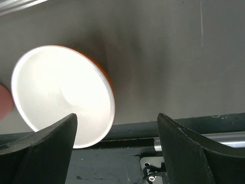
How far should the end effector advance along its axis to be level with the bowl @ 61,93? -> Estimated 5.4 centimeters.
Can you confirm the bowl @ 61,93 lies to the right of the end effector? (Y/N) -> N
